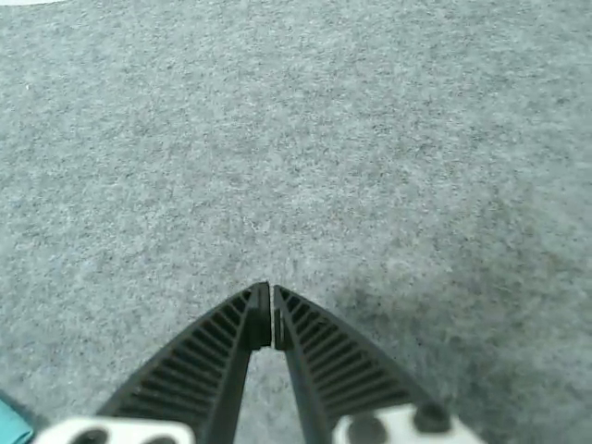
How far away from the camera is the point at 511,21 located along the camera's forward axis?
219 mm

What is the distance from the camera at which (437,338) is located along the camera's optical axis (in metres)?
0.16

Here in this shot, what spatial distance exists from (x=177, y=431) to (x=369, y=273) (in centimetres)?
11.3

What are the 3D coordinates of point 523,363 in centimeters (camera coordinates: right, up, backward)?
(8.7, -5.4, -15.6)

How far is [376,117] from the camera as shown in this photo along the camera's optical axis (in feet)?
0.66

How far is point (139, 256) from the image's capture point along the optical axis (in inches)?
7.11

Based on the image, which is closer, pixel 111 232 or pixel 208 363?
pixel 208 363

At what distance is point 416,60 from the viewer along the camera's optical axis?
21.3cm

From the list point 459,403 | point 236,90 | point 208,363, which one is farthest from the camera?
point 236,90

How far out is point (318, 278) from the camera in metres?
0.17

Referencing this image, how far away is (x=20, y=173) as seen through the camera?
0.653 feet

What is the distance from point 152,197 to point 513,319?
158mm

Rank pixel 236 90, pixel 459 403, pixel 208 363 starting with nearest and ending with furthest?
pixel 208 363 < pixel 459 403 < pixel 236 90

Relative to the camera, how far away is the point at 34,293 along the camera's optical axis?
177mm

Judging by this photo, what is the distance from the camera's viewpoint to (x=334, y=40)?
219 mm

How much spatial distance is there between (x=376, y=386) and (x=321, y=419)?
0.01m

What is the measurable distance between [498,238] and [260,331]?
0.11 m

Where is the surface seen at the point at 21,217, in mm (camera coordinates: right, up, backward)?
(-119, 0, -189)

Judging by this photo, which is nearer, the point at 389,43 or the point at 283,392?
the point at 283,392

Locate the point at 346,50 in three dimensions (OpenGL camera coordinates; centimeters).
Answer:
(2.9, 8.5, -21.5)

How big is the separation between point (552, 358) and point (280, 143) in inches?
5.48

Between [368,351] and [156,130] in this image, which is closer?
[368,351]

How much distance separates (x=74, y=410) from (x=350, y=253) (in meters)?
0.12
